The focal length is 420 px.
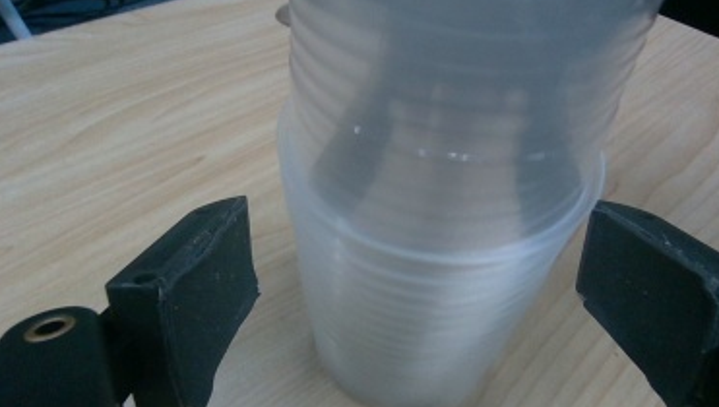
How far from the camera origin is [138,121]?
0.253 meters

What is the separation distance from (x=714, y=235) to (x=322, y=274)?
210mm

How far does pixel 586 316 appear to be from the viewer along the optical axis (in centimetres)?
17.0

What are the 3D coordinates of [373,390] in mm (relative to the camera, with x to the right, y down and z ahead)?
(4, 60, 133)

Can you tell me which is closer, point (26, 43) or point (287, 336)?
point (287, 336)

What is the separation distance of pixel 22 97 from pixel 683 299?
13.31 inches

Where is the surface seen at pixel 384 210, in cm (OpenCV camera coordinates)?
(0.4, 0.1, 7.3)

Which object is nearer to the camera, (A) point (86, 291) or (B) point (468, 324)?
(B) point (468, 324)

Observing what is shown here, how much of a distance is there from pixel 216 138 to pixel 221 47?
10.2 cm

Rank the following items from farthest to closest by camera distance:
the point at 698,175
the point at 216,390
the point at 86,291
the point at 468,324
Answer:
the point at 698,175 > the point at 86,291 > the point at 216,390 > the point at 468,324

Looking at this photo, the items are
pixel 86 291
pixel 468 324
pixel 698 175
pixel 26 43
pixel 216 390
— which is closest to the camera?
pixel 468 324

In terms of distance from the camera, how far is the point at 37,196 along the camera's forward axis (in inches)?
8.41

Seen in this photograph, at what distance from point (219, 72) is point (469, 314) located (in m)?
0.256

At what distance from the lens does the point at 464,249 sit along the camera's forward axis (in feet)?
0.242

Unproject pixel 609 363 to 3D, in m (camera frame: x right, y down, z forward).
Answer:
(0.097, 0.062, 0.157)

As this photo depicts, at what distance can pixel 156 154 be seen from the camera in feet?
0.769

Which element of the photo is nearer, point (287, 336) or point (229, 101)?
point (287, 336)

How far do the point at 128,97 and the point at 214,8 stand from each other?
0.127 meters

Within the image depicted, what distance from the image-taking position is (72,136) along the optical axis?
0.799 ft

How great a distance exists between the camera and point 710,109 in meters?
0.267

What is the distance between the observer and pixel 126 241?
0.641 feet

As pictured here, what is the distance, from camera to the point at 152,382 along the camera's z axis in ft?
0.224

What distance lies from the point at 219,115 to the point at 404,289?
0.210 m
